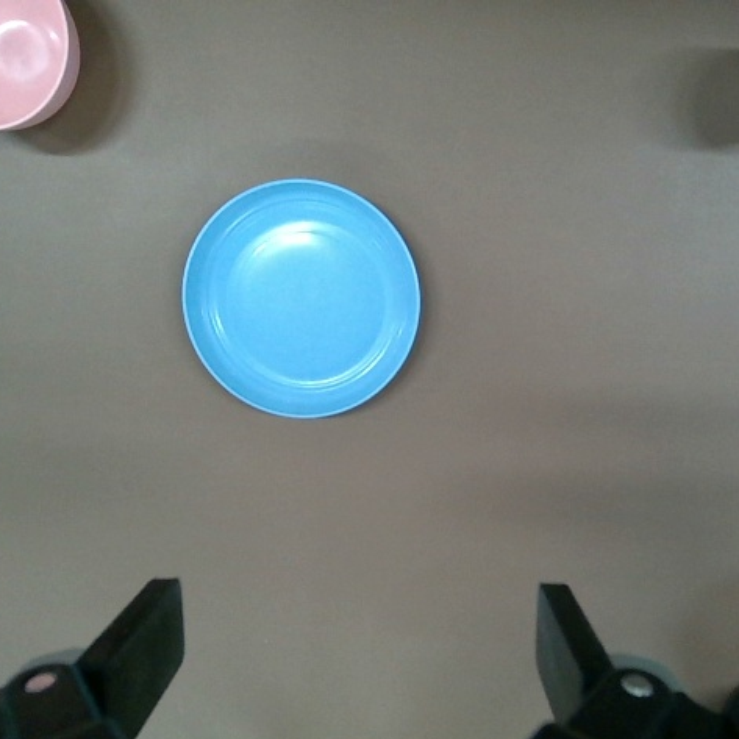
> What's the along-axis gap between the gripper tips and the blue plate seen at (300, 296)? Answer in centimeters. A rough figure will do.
37
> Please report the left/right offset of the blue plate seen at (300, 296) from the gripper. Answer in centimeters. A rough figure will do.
8 to the left
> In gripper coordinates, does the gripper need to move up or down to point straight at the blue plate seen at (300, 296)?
up
